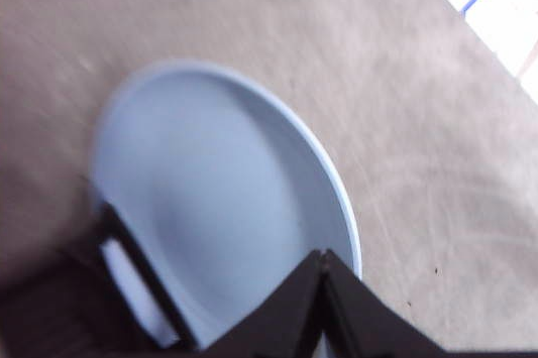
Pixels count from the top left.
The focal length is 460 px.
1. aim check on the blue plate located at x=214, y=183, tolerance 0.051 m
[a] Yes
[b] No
[b] No
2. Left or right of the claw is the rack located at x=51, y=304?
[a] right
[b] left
[b] left
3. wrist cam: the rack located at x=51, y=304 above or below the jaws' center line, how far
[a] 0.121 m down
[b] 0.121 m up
[a] 0.121 m down
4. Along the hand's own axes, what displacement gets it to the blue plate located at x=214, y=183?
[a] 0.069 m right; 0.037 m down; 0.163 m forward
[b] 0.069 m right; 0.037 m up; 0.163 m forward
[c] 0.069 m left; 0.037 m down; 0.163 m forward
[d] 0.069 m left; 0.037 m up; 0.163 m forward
[c] 0.069 m left; 0.037 m down; 0.163 m forward
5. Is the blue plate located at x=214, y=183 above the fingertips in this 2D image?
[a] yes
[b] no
[a] yes
